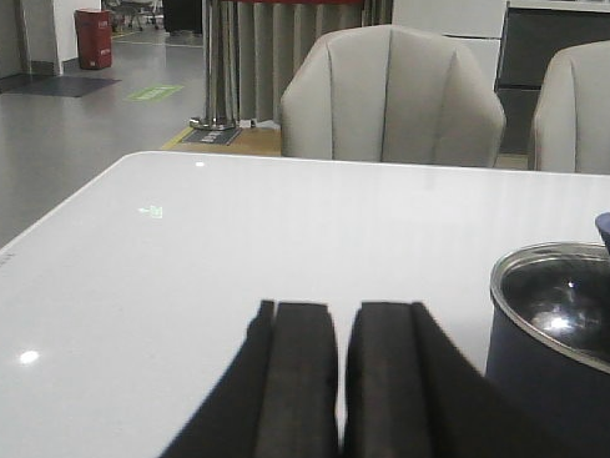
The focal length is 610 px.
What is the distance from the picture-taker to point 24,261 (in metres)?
0.603

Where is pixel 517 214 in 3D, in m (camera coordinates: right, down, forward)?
(0.264, -0.018, 0.748)

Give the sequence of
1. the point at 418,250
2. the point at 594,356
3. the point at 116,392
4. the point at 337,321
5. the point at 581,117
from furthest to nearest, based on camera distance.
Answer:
the point at 581,117 → the point at 418,250 → the point at 337,321 → the point at 116,392 → the point at 594,356

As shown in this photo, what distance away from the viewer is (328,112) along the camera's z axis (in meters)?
1.356

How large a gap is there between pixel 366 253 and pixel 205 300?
180 mm

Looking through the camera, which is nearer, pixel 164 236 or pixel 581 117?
pixel 164 236

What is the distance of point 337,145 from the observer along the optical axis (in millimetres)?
1387

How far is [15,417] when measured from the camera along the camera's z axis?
0.403 metres

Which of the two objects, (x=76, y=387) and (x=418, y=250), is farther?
(x=418, y=250)

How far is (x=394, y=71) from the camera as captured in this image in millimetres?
1381

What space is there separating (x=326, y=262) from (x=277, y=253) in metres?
0.052

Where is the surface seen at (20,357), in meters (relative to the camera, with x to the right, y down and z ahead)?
(-0.204, 0.092, 0.462)

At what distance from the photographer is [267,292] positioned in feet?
1.824

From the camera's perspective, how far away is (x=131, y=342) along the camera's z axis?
0.480 metres

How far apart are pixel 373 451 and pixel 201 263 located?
0.536 m

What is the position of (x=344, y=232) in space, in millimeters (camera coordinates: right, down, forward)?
(45, 4, 684)

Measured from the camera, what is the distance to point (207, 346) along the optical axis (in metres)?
0.476

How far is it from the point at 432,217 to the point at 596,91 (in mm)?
792

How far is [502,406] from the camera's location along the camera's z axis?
0.083 meters

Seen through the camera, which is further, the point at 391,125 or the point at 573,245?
the point at 391,125

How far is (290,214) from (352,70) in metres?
0.730

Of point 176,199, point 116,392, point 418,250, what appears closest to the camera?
point 116,392

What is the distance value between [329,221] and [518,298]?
35.7 cm
